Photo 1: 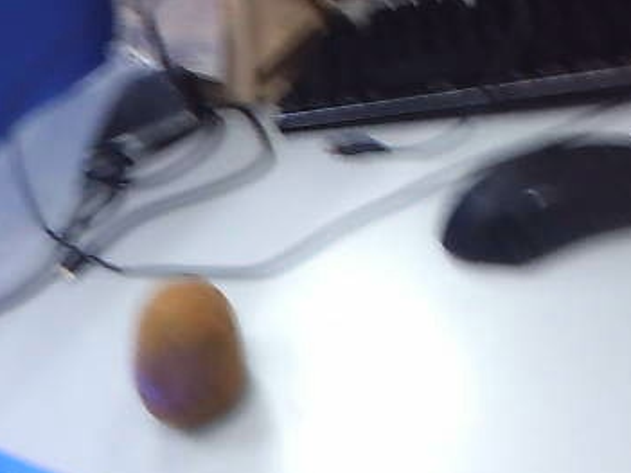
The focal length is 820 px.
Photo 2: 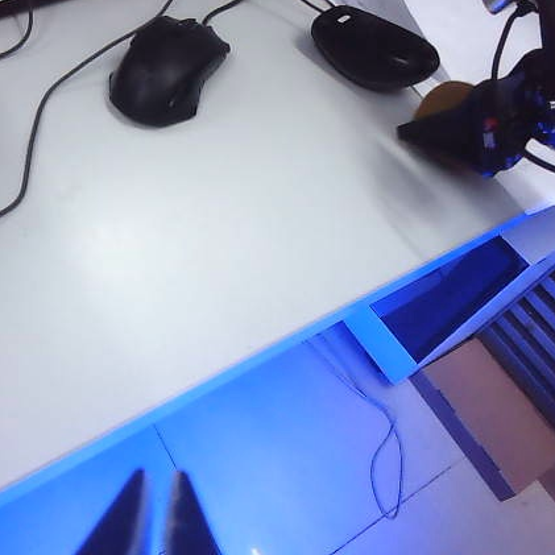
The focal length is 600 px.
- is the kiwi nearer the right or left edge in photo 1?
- Left
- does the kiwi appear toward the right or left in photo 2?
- Right
